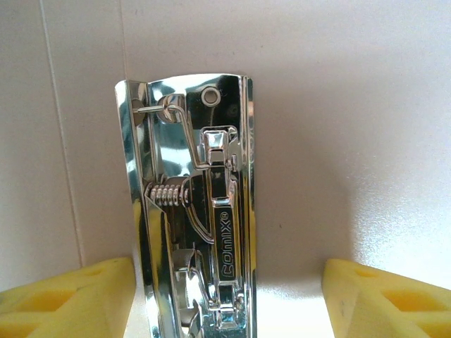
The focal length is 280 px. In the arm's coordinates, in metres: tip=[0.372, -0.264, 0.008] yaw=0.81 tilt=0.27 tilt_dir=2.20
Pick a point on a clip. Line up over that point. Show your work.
Clip: at (194, 211)
Spot straight below the gripper: (228, 272)
Error right in the picture ≈ -0.011 m
Error up in the picture ≈ 0.023 m
Picture right, in the arm's axes = (cos(yaw), sin(yaw)) = (cos(0.81), sin(0.81)) = (0.689, 0.724)
Picture up, in the arm's axes = (-sin(yaw), cos(yaw)) = (-0.724, 0.689)
Move = error right × picture right + error up × picture up = -0.011 × (0.689, 0.724) + 0.023 × (-0.724, 0.689) = (-0.024, 0.008) m
Target = tip + move = (0.372, -0.264) + (-0.024, 0.008) = (0.348, -0.256) m
Length of the move = √((-0.024)² + 0.008²) = 0.025 m
Lined up already (within 0.02 m)? 0.025 ≥ 0.02, so no
